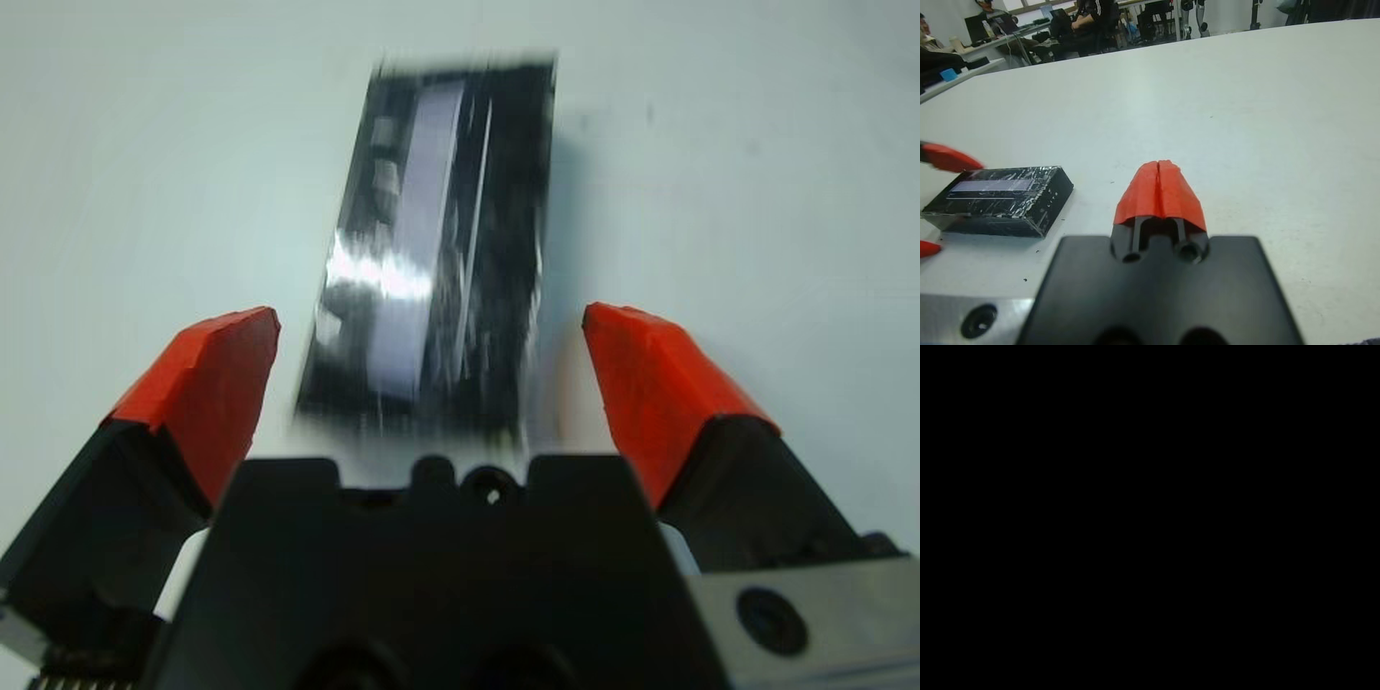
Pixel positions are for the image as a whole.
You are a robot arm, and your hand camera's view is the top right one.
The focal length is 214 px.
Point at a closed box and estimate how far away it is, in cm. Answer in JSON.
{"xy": [1001, 200], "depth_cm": 15.8}
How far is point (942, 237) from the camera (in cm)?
17.4
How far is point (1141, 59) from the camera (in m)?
0.477
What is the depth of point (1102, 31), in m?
2.078
